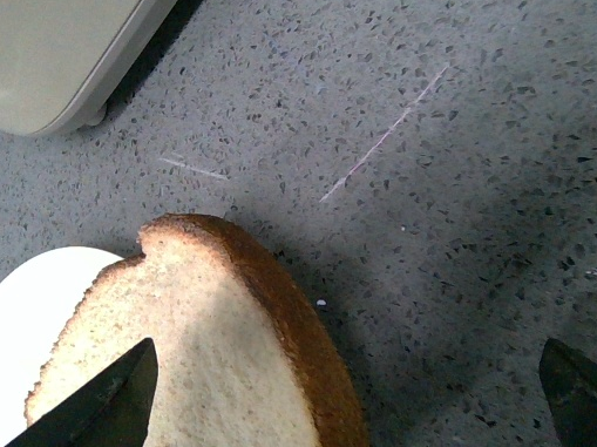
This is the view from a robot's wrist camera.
What translation, sideways and vertical only, points the jaws at the bread? (Unit: inches) Answer in a sentence. -> That's 0.7 inches to the left and 0.6 inches down.
